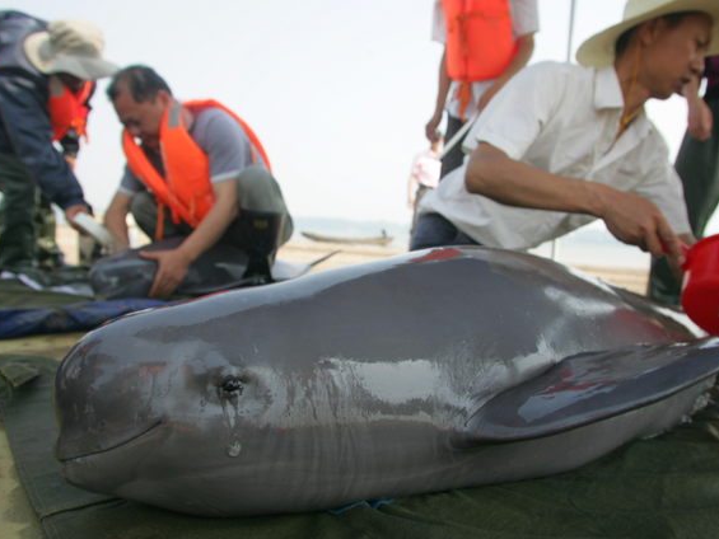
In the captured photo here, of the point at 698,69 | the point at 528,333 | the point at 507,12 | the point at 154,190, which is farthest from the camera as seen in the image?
the point at 154,190

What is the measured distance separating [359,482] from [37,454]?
94 centimetres

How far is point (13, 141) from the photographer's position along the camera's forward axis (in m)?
5.12

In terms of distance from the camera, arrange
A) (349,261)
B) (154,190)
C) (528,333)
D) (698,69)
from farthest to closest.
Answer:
(349,261) → (154,190) → (698,69) → (528,333)

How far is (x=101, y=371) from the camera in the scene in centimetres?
108

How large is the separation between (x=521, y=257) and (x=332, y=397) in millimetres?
905

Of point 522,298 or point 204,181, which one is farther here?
point 204,181

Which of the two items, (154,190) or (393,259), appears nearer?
(393,259)

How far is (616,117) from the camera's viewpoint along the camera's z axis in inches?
104

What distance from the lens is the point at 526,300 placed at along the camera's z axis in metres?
1.54

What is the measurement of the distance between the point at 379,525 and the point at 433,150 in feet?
26.7

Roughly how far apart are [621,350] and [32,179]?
19.5 ft

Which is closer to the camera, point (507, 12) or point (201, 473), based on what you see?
point (201, 473)

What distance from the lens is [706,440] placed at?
5.61 feet

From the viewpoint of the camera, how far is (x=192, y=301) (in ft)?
4.20

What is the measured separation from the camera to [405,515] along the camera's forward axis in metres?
1.17

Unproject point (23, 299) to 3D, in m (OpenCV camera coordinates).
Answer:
(-2.28, 0.20, 3.59)

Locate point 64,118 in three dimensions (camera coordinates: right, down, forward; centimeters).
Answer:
(-320, -163, 573)

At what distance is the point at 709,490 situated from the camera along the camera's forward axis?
1312 mm

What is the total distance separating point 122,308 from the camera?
3.26 m

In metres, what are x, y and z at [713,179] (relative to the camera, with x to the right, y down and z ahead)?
(2.53, -0.64, 3.67)

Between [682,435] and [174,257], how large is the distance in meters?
3.28

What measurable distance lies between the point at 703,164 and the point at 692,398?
2449mm
